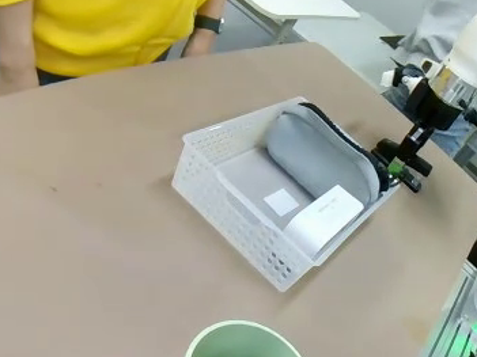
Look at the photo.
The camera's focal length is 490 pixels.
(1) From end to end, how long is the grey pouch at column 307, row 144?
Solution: 7.1in
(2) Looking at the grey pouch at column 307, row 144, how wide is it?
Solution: 3.9in
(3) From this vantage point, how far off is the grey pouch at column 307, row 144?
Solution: 27.7in
